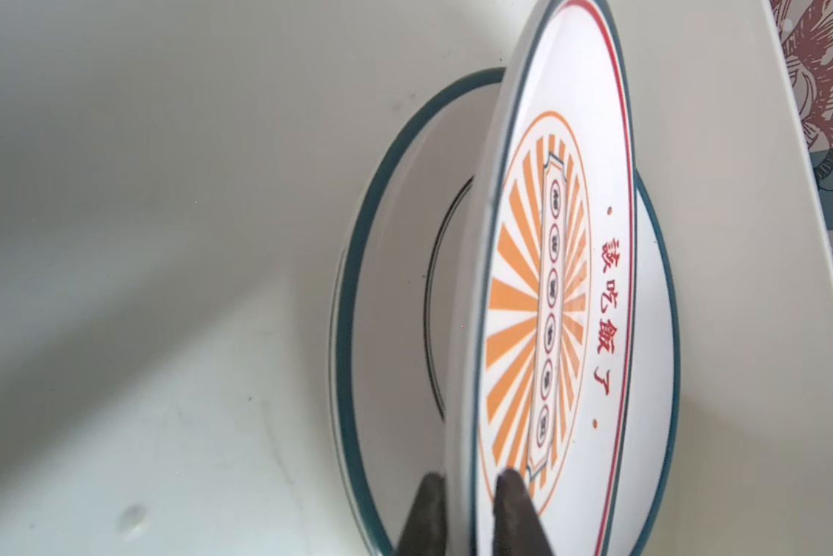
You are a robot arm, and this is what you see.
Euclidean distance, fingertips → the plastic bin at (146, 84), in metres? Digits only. 0.112
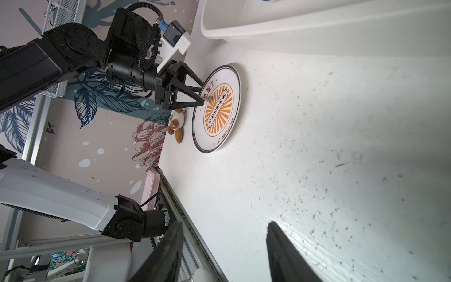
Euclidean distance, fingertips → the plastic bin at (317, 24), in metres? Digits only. 0.135
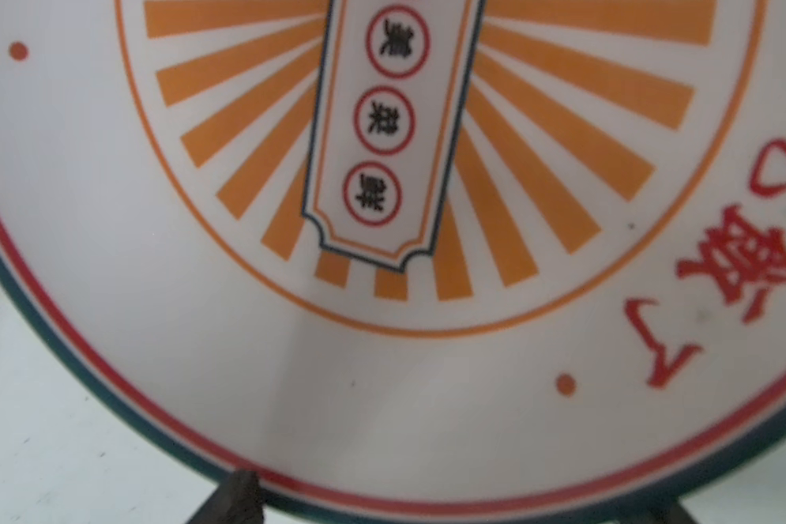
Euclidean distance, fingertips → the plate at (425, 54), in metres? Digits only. 0.072
